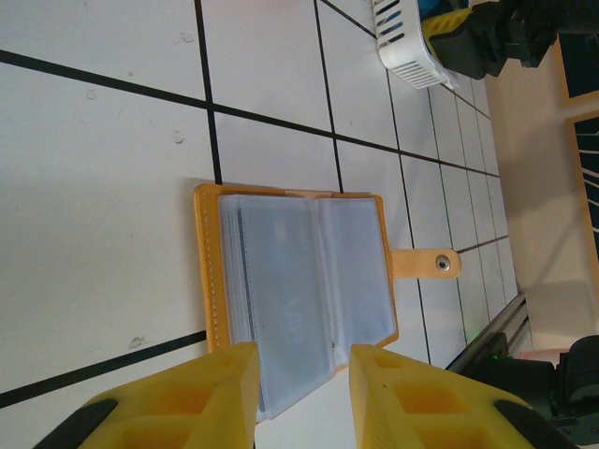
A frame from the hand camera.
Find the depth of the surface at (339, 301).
Approximately 211 millimetres.
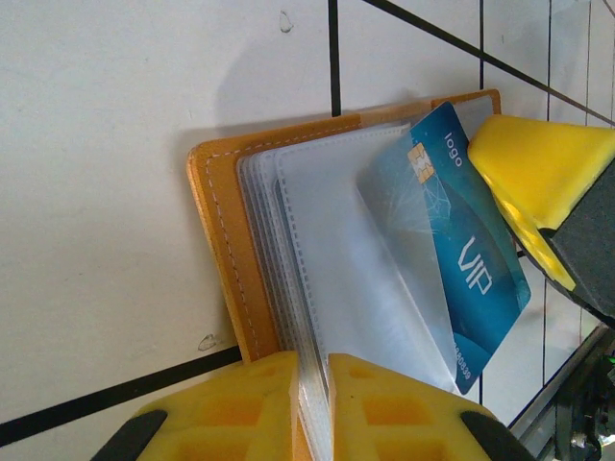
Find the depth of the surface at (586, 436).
Approximately 307 millimetres.
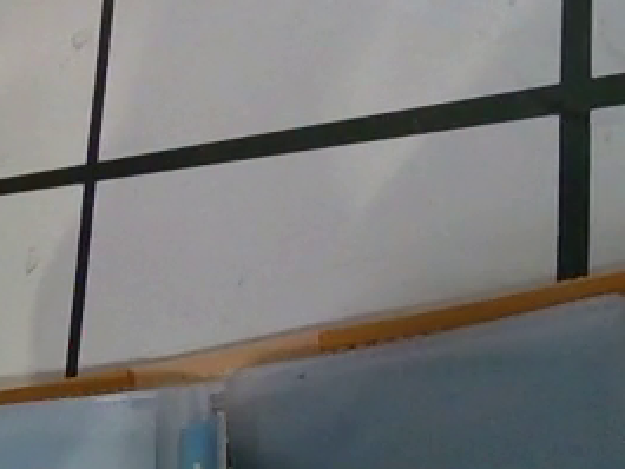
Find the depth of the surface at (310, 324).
Approximately 141 millimetres.
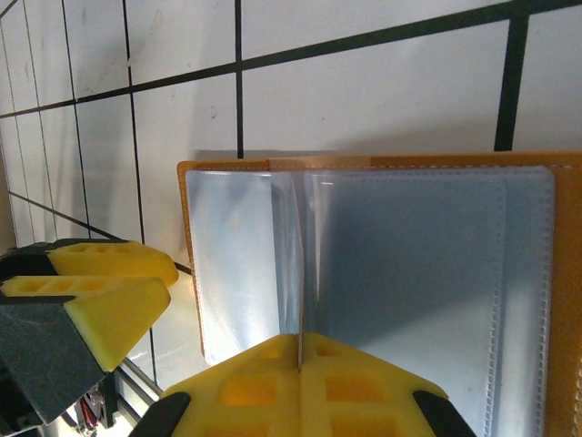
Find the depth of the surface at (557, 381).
Approximately 81 millimetres.
